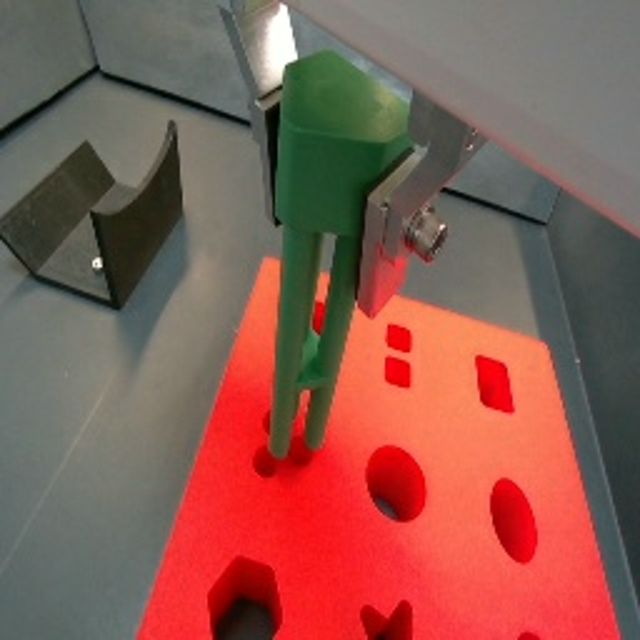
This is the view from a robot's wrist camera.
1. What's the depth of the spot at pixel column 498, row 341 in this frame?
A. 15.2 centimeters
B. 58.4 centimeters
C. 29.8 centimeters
C.
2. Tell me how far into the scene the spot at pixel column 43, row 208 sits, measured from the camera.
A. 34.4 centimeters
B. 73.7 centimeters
A.
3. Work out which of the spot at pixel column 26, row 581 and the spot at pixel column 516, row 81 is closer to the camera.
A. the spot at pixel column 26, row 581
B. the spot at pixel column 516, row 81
B.
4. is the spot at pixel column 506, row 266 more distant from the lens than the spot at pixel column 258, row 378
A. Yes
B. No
A.
